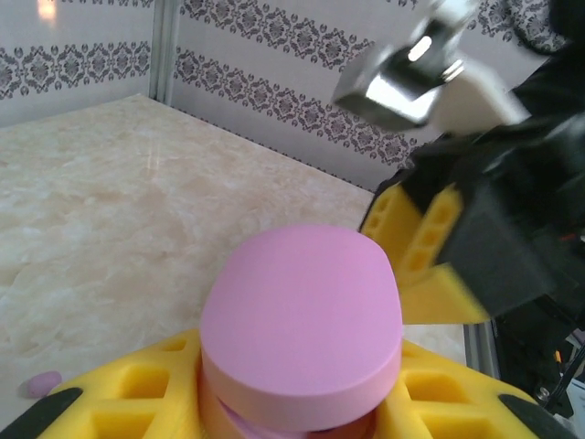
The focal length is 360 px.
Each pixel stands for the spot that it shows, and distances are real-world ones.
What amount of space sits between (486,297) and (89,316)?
0.317m

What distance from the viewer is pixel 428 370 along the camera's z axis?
70 millimetres

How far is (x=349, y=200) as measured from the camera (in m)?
0.642

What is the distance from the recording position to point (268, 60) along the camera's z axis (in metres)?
0.724

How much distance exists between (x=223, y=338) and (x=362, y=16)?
2.301ft

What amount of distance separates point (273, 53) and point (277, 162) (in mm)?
224

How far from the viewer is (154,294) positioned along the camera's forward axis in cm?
36.2

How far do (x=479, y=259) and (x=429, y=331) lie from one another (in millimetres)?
317

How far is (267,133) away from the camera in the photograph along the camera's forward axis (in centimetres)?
79.5

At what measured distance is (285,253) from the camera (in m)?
0.082

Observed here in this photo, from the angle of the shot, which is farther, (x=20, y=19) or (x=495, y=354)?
(x=20, y=19)

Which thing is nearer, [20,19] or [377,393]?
[377,393]

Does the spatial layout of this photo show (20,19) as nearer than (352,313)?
No

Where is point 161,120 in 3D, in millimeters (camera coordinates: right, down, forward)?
(-244, -200, 699)

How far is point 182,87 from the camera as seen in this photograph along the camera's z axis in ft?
2.680

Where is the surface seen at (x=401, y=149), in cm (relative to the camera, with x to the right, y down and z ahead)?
(22.8, -14.4, 71.0)

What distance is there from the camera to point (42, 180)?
0.455 m
